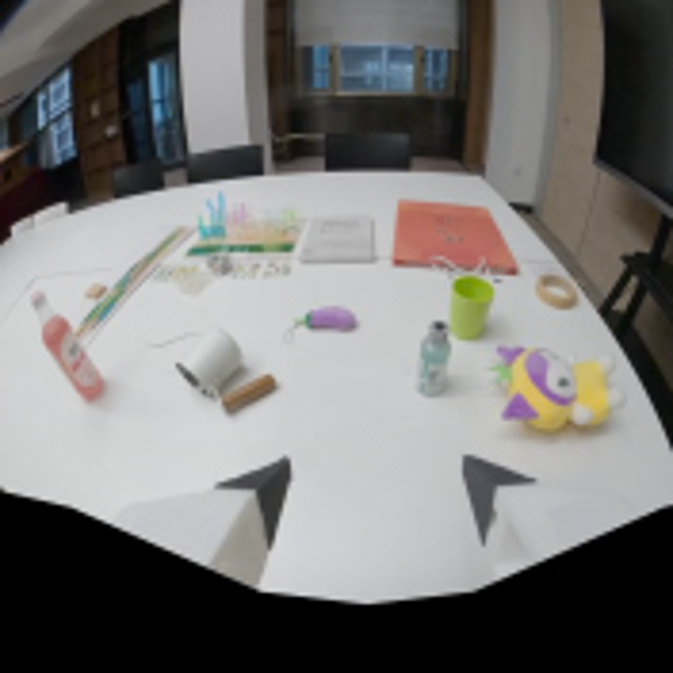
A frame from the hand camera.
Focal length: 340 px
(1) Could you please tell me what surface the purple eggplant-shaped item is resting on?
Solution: A white table
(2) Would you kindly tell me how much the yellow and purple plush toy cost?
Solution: I'm afraid the photo can't tell me what the plush toy cost.
(3) Which lies at the greater depth: the purple mouse near (330, 319) or the orange folder near (453, 235)?
Solution: the orange folder
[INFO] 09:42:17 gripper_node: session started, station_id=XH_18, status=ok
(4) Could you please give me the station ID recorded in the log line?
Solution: XH_18
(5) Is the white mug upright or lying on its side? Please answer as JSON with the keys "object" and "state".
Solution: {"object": "white mug", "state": "lying on its side"}
(6) What depth does the camera see the green cup near (472, 307) at? Write numbers in words.
Solution: nineteen inches
